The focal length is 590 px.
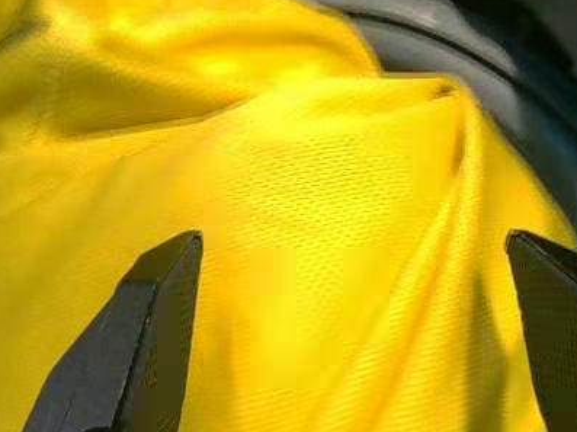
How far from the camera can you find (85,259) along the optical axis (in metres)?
0.131

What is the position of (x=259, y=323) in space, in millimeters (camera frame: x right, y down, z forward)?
(-6, 21, 120)

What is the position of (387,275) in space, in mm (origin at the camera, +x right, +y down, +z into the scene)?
(21, 13, 127)

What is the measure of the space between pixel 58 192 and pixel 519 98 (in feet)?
1.355

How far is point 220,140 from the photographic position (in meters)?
0.139

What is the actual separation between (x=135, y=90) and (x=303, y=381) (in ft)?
0.295

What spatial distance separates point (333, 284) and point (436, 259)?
0.079ft

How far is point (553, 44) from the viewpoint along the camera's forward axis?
43.7 cm

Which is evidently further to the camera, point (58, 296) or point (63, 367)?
point (58, 296)

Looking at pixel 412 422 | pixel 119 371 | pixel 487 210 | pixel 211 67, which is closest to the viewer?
pixel 119 371

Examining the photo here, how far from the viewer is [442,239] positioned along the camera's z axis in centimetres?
13.1

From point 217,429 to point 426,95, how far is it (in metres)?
0.097

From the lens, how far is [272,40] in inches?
7.07

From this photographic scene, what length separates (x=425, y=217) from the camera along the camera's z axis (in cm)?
13.3

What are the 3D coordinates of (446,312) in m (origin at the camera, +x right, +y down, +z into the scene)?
(0.033, 0.020, 0.123)

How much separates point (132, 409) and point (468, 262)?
81 mm

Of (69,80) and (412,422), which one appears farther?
(69,80)

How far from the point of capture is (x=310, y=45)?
0.606ft

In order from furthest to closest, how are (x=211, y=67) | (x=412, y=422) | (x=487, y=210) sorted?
1. (x=211, y=67)
2. (x=487, y=210)
3. (x=412, y=422)

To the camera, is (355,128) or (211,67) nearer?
(355,128)

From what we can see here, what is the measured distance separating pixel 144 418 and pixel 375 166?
0.077 m

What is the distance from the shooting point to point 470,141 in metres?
0.144

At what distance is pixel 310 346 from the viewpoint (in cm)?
11.9
